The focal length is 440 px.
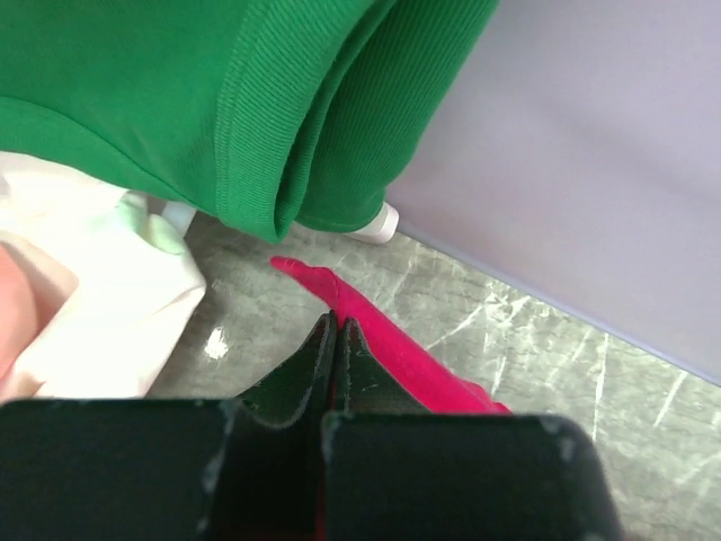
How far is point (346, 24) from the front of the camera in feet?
0.301

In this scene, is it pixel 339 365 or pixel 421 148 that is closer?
pixel 339 365

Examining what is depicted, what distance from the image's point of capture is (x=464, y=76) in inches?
7.53

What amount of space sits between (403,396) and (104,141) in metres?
0.158

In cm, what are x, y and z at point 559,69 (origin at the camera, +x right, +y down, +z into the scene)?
(7.7, -7.9, 16.9)

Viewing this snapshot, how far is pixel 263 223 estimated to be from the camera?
167 millimetres

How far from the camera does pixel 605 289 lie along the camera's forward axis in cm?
32.9

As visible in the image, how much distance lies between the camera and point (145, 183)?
0.590 ft

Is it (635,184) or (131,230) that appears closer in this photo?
(131,230)

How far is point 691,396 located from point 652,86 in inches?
14.38

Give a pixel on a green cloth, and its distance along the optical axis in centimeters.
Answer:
(225,102), 12.2 centimeters

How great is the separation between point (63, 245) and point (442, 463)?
0.234 meters

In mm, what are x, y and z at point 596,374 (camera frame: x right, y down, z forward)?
(207, 88, 381)

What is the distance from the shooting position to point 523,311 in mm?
371

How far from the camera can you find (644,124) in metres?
0.176

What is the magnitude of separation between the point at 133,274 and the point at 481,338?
267mm

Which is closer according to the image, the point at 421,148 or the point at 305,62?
the point at 305,62

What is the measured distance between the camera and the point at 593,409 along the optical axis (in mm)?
375
